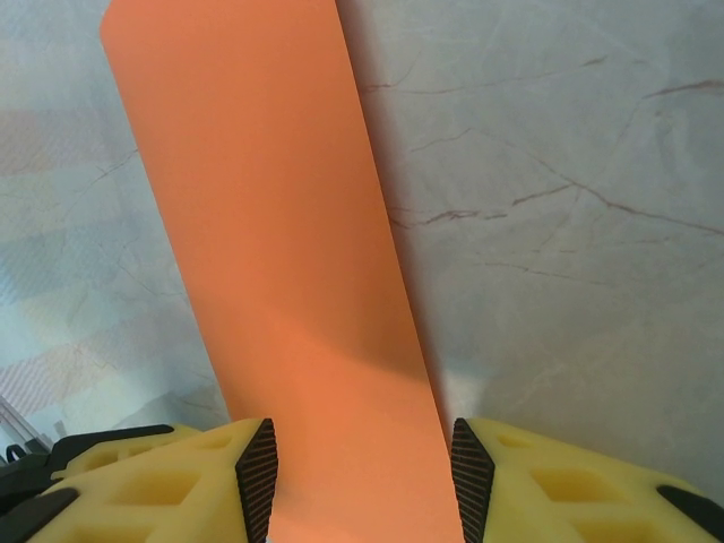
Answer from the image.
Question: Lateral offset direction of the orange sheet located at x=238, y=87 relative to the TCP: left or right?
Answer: Left.

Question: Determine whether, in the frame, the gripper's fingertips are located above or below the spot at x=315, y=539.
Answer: Above.

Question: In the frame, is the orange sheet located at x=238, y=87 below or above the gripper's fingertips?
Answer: Above.

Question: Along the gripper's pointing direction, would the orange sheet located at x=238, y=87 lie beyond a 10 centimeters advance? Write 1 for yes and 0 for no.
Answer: 0

